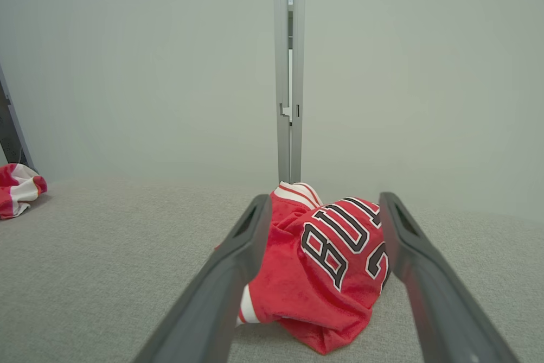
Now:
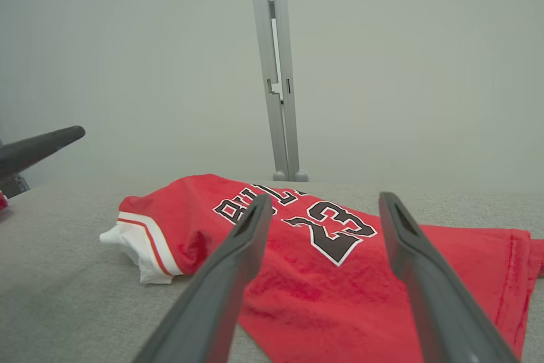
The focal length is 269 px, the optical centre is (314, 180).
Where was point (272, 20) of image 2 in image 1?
[289, 51]
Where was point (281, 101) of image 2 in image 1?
[290, 122]
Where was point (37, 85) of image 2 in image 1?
[67, 87]
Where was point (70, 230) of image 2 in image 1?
[109, 214]
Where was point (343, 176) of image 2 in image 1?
[340, 194]
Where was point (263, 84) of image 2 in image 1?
[276, 107]
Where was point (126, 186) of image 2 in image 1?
[152, 183]
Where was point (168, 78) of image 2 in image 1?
[191, 94]
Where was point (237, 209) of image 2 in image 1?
hidden
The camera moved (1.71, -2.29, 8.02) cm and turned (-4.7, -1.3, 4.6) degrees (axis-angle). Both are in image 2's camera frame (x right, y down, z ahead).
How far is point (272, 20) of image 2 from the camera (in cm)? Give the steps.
Match in image 1: (289, 51)
Lens distortion: small
With the camera's turn undone = (289, 51) rotated by (4.7, 1.3, -4.6) degrees = (283, 25)
Parallax in x = 283 - 272 = 11 px
Pixels from centre = 283 - 314 = -31 px
Depth = (focal length × move right - pixels from centre × move ahead) / parallax = (269 × 1.71 - (-31) × 8.02) / 11 = (459.99 - (-248.62)) / 11 = 708.61 / 11 = 64.4 cm
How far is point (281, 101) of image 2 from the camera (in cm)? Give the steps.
Match in image 1: (290, 122)
Lens distortion: small
With the camera's turn undone = (290, 122) rotated by (4.7, 1.3, -4.6) degrees = (290, 101)
Parallax in x = 290 - 281 = 9 px, too small to triangulate
Depth by eye ≈ 72.4 cm
